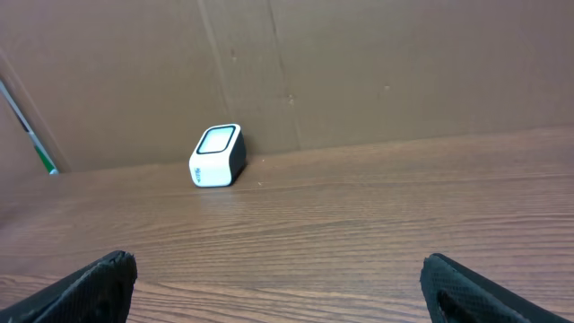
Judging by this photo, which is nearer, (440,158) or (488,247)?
(488,247)

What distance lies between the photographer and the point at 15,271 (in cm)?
46.1

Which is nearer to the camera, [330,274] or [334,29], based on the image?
[330,274]

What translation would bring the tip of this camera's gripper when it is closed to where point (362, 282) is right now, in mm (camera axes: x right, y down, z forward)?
(83, 94, 211)

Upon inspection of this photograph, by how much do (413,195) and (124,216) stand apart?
1.676 feet

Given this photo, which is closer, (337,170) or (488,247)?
(488,247)

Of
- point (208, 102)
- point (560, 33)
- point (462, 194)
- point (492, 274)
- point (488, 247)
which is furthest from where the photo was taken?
point (208, 102)

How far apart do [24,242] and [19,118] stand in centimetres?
61.4

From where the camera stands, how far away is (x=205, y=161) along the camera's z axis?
563 millimetres

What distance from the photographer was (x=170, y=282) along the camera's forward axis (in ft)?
1.20

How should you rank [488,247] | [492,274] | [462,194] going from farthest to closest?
[462,194] → [488,247] → [492,274]

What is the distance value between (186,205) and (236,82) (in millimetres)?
280

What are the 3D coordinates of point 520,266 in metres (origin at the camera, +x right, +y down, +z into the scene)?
(0.232, 0.104, 0.283)

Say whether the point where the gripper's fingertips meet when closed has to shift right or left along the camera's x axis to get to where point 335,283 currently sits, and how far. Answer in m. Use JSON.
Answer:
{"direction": "right", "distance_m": 0.055}

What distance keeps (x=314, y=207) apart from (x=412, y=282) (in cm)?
18.2

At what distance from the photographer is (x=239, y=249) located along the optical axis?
39.3 cm

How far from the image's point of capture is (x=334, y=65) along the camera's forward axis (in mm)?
560

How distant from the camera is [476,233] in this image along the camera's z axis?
330 millimetres

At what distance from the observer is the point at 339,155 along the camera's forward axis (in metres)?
0.59

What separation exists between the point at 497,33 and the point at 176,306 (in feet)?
2.03

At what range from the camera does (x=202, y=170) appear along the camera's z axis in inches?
22.39

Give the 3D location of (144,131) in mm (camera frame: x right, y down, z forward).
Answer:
(-371, -77, 770)

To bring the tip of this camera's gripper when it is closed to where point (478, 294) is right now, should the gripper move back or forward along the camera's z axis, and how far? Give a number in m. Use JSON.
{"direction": "back", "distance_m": 0.025}

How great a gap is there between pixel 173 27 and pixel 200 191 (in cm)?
35.2

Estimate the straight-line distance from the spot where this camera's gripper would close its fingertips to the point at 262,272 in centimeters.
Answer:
27.4

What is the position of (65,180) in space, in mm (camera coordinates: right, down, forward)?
(-627, 58, 823)

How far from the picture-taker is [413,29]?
499mm
